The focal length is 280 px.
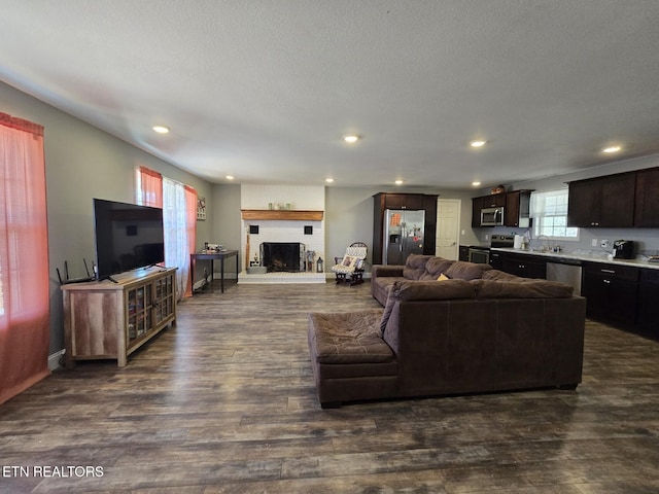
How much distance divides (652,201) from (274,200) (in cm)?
663

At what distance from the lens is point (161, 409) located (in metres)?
2.03

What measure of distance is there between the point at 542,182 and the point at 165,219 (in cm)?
715

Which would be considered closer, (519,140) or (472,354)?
(472,354)

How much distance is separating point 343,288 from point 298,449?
4485 millimetres

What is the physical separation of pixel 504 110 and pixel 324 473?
3.01 metres

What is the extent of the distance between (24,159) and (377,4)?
281 centimetres

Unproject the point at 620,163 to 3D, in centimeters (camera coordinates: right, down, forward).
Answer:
(452, -131, 435)

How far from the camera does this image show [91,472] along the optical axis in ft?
4.94

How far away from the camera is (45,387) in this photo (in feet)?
7.45

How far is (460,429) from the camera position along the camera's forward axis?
1850 mm

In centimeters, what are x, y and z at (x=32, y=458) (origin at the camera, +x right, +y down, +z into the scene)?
(-168, 120, 158)

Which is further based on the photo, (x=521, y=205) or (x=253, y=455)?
(x=521, y=205)

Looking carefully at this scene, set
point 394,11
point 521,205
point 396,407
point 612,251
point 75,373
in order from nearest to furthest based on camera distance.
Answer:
point 394,11, point 396,407, point 75,373, point 612,251, point 521,205

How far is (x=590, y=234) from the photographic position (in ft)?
15.9

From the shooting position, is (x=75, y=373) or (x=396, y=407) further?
(x=75, y=373)

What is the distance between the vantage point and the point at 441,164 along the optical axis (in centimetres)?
456

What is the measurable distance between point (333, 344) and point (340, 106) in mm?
1985

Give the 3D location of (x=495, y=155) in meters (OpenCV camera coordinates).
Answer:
(2.37, -1.30, 3.99)

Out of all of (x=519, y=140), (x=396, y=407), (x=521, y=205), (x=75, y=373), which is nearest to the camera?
(x=396, y=407)

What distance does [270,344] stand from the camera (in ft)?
10.4

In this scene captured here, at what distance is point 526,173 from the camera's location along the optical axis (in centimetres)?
524

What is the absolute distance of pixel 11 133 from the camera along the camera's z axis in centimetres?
211
